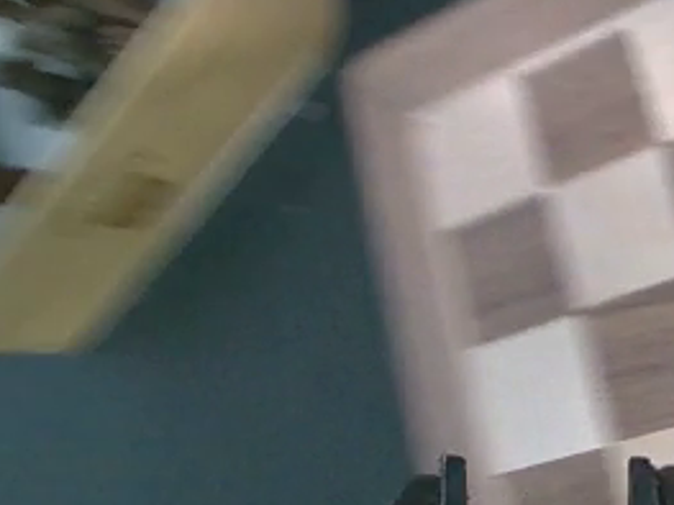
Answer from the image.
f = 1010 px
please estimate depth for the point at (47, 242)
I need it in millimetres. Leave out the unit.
331
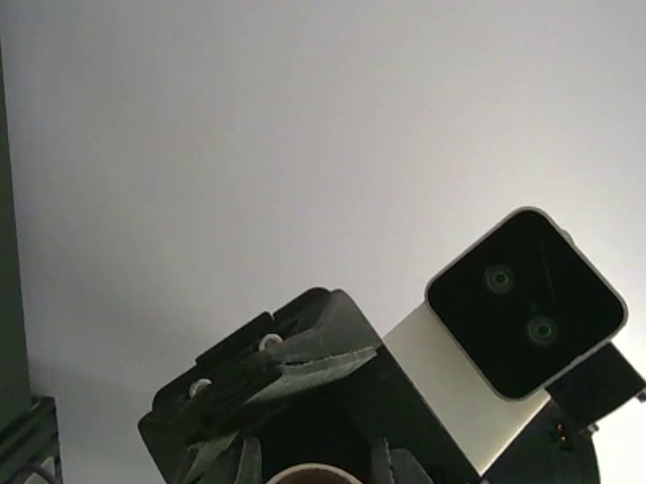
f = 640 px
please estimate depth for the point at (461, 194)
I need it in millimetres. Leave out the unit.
710
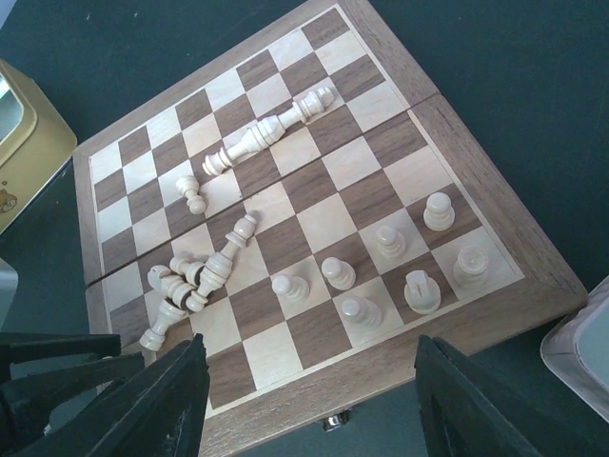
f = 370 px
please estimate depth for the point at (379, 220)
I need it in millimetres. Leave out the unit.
220
